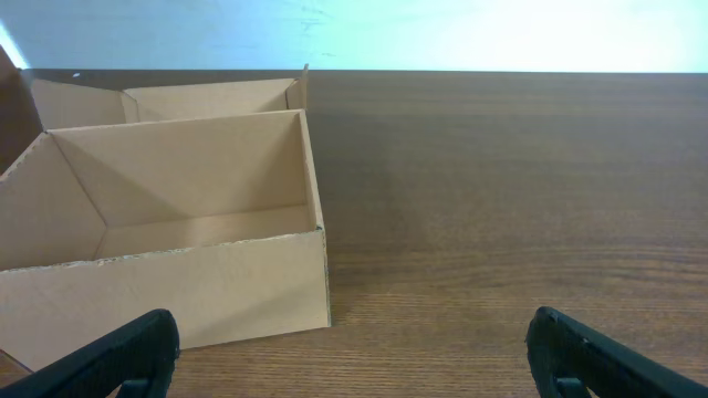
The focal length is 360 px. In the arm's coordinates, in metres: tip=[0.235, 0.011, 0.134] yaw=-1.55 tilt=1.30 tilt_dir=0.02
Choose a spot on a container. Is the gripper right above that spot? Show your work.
Container: at (166, 291)
Where the gripper would land: below the picture
Error right in the picture ~ -0.101 m
Error up in the picture ~ 0.062 m
Picture right, in the arm's axes = (cos(yaw), sin(yaw)) = (cos(-1.55), sin(-1.55)) = (0.021, -1.000)
Picture up, in the arm's axes = (-sin(yaw), cos(yaw)) = (1.000, 0.021)
Move = error right * picture right + error up * picture up = -0.101 * (0.021, -1.000) + 0.062 * (1.000, 0.021) = (0.060, 0.102) m
Target = tip + move = (0.235, 0.011) + (0.060, 0.102) = (0.295, 0.113) m
Distance to move = sqrt(0.060**2 + 0.102**2) = 0.118 m
Lined up (within 0.02 m)? 0.118 >= 0.02, so no
